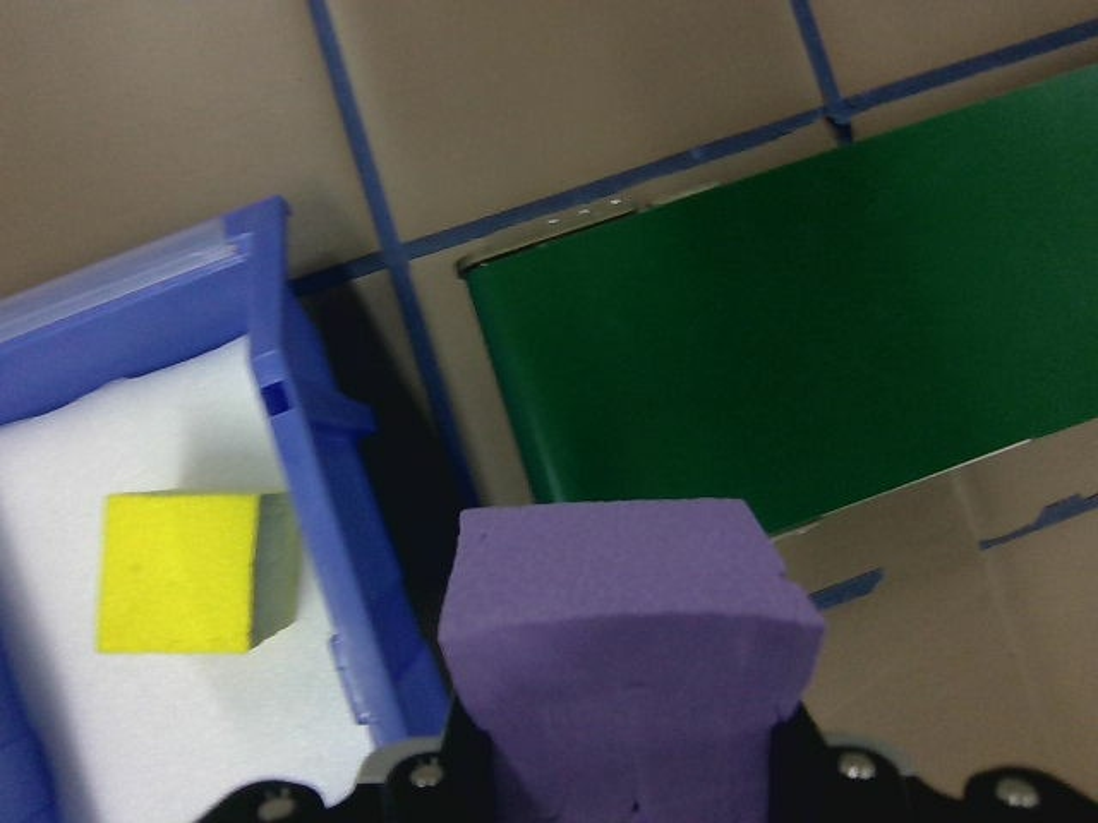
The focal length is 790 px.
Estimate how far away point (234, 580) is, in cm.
30.4
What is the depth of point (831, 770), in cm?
10.9
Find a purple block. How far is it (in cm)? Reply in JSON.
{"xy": [630, 643], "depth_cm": 12.4}
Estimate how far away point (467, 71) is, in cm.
42.0
